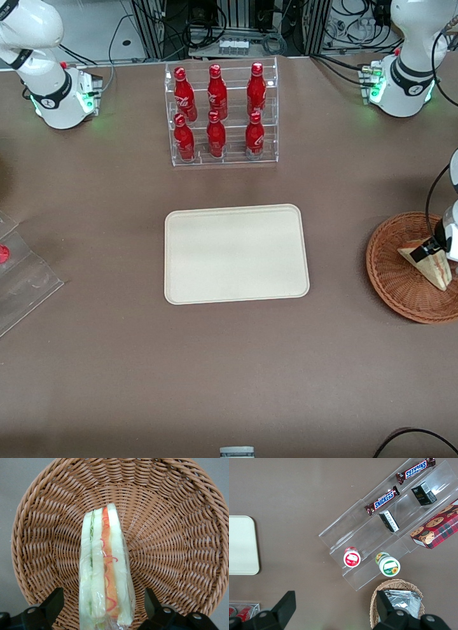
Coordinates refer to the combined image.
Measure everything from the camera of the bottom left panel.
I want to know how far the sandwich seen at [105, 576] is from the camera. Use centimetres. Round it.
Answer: about 13 cm
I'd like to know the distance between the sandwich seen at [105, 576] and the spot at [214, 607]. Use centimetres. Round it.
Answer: about 16 cm
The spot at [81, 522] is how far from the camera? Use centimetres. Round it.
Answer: about 22 cm
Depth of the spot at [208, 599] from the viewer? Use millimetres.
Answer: about 187 mm
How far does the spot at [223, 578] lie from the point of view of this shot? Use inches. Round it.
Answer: about 7 in
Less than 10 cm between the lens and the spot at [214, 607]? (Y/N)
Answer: N
